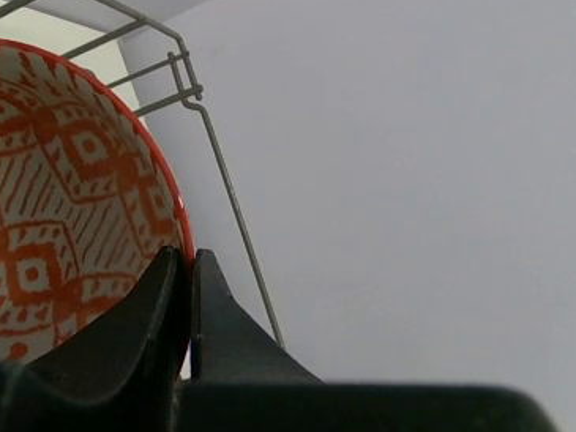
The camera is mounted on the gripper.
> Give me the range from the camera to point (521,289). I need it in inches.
About 28.1in from the camera.
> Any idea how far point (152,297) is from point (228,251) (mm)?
About 663mm, straight-line.
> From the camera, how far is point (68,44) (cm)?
Approximately 58.3cm.
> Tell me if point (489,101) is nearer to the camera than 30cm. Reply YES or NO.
NO
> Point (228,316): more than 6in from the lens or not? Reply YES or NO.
NO
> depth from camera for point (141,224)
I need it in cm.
Somewhere near 17.4cm.
